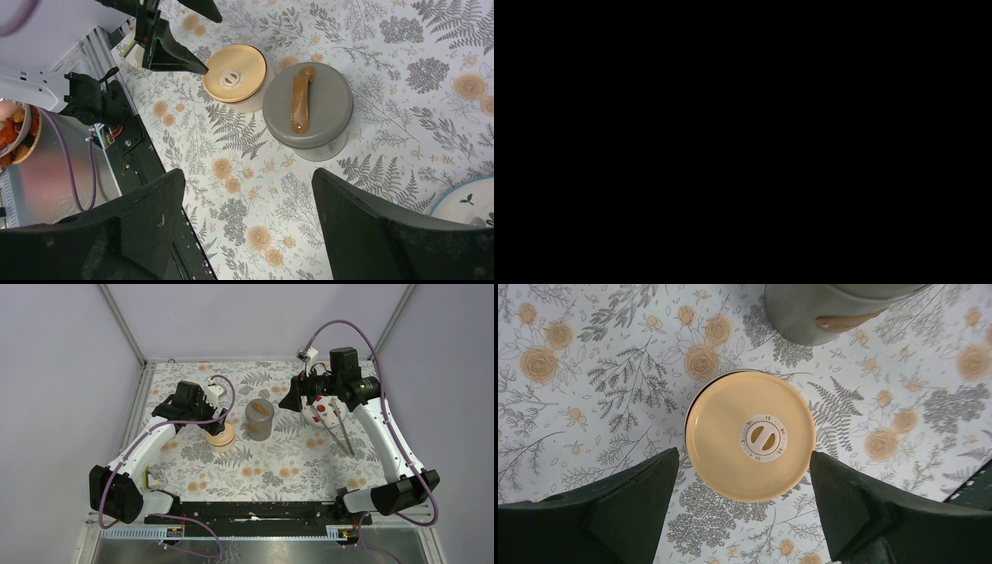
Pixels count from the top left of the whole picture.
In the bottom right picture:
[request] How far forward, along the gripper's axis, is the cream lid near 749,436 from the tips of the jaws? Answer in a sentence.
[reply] Depth-wise, along the approach, the cream lid near 749,436 lies in front of the fingers by 0.055 meters.
